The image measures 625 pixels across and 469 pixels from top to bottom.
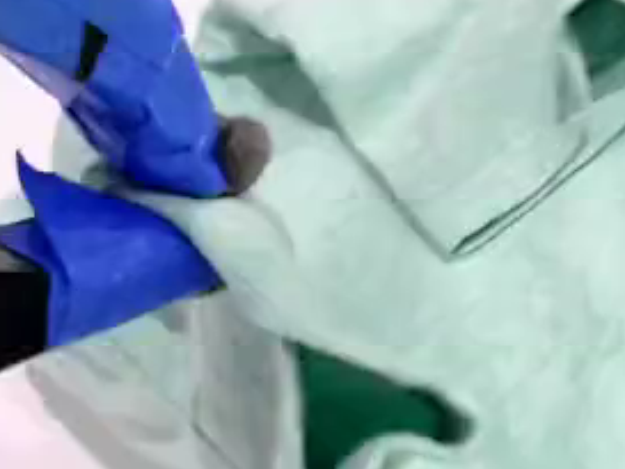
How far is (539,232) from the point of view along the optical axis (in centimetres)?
19.1

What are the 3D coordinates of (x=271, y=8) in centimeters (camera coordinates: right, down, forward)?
(-0.9, -5.6, 22.3)

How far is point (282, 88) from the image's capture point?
0.238 metres

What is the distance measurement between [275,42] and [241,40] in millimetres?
14

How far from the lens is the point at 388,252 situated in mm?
201

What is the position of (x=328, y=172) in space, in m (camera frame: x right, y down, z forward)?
(0.004, -0.015, 0.217)

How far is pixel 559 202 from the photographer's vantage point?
19.3cm

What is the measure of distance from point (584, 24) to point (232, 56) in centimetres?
8.7

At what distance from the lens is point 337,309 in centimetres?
19.6

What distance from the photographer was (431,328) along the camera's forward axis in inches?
7.43

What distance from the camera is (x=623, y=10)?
0.198 metres

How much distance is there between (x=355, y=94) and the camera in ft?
0.709

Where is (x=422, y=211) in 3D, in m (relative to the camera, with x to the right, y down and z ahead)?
(0.022, -0.005, 0.200)

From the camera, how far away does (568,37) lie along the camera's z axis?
198mm
